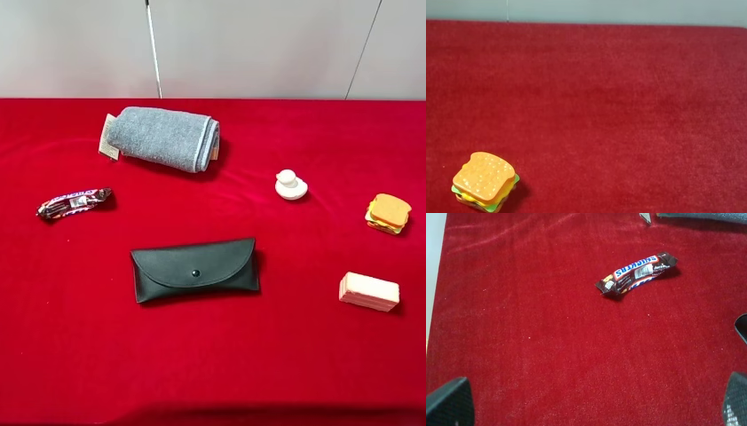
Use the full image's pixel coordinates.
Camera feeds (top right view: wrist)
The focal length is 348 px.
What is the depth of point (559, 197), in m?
0.42
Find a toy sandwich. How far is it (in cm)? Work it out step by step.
Position in the image: (486, 182)
Edges: (468, 205), (500, 158)
Span in pixels = √((500 - 468)² + (205 - 158)²) = 57 px
True span ≈ 6.4 cm
Distance = focal length · true span / span in pixels = 348 · 6.4 / 57 = 39.1 cm
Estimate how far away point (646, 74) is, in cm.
57.1
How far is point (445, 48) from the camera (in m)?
0.58
